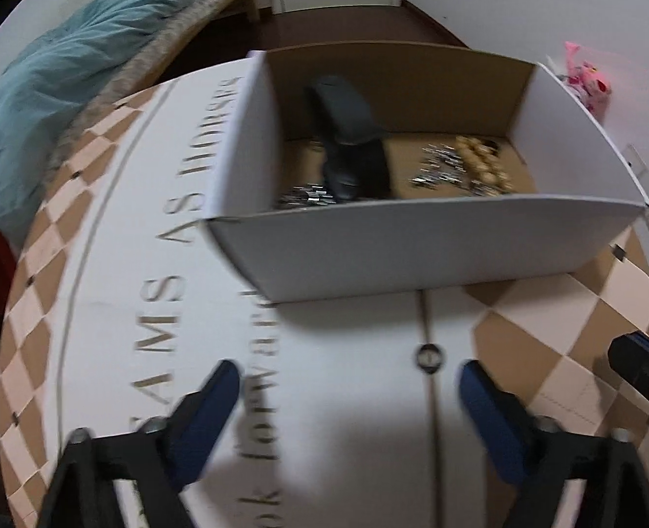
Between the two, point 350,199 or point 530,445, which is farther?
point 350,199

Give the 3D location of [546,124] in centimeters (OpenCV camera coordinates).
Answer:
(13.6, -9.1, 13.4)

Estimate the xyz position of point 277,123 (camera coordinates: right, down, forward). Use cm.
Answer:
(-3.0, -8.6, 16.8)

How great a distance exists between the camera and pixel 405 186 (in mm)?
165

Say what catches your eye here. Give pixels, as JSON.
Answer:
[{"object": "ring", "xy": [427, 356]}]

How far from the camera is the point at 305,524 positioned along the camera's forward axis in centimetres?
9.3

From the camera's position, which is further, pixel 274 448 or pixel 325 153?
pixel 325 153

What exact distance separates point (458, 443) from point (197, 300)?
5.65 inches

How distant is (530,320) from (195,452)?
15.5cm

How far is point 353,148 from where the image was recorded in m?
0.13

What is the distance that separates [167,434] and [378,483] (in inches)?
3.43

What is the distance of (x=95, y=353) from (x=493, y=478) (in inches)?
8.76

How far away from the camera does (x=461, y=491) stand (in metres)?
0.09

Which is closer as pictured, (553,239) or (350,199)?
(553,239)

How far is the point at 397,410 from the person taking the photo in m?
0.11

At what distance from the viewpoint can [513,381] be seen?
11.2 cm

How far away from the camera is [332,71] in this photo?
14.6 centimetres

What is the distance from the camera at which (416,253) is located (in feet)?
0.34
